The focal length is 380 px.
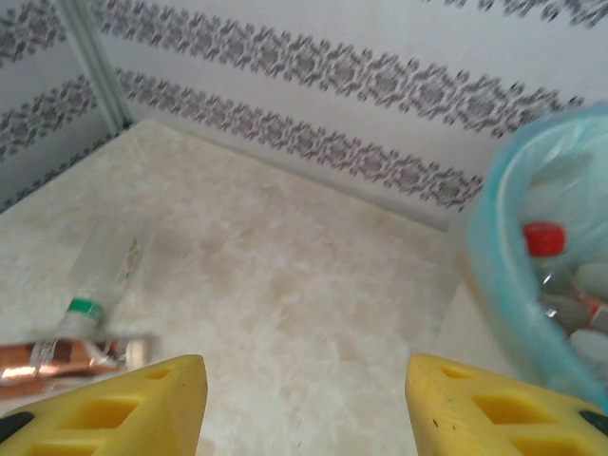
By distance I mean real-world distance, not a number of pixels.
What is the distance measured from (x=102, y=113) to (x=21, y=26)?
206 mm

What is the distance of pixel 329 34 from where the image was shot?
477mm

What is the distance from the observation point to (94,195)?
25.28 inches

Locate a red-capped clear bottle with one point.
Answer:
[544,249]

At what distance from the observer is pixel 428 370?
0.260 feet

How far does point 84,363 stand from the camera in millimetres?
407

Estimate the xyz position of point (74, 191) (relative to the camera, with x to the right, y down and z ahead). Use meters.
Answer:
(-0.403, -0.071, 0.650)

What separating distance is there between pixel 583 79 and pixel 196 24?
1.692 ft

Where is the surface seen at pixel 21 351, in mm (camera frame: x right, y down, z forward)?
(-304, 129, 397)

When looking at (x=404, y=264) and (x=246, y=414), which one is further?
(x=404, y=264)

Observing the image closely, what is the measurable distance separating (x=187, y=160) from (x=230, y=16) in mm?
269

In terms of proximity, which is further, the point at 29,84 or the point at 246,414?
the point at 29,84

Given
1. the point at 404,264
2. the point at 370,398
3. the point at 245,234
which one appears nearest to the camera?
the point at 370,398

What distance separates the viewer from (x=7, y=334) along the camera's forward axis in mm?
474

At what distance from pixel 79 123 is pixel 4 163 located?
158 millimetres

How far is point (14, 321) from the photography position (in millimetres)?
486

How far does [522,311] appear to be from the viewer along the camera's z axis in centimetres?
15.9

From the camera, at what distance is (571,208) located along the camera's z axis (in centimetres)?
29.7
